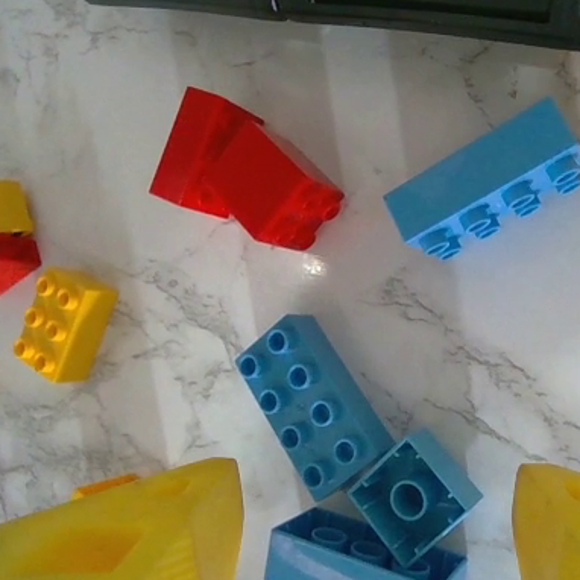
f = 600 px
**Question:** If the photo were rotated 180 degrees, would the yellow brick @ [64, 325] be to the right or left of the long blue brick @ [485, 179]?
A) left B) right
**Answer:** B) right

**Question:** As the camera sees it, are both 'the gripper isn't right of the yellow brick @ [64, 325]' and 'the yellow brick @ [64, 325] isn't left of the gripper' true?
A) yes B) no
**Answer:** B) no

